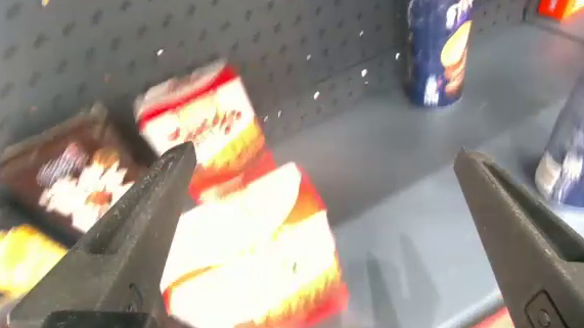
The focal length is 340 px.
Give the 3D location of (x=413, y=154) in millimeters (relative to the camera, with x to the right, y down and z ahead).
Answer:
(141, -11, 385)

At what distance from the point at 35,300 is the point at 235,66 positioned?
32.6cm

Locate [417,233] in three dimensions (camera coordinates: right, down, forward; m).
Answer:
(0.122, 0.067, 0.319)

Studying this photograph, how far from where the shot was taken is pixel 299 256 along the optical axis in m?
0.211

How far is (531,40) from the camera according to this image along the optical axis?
0.480 meters

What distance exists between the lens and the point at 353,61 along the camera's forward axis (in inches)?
16.75

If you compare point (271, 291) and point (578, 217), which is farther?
point (578, 217)

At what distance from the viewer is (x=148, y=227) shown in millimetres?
87

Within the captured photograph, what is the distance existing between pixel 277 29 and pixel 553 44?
1.308ft

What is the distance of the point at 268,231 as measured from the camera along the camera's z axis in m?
0.192

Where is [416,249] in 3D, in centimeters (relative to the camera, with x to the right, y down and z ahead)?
(11.7, 8.0, 30.9)

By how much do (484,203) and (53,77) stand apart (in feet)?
1.120

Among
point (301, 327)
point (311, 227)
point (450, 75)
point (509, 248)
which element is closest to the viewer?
point (509, 248)

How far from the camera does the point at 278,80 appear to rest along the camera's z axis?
396mm

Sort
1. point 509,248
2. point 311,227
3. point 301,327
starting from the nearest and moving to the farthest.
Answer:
1. point 509,248
2. point 311,227
3. point 301,327

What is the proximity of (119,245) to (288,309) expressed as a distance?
0.649 feet

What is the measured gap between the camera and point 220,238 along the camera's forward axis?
0.195m

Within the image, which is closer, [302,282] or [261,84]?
[302,282]

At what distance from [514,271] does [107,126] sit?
0.327 m

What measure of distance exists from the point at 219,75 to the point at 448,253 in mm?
270

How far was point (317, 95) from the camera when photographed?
431 mm

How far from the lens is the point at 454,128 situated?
15.67 inches
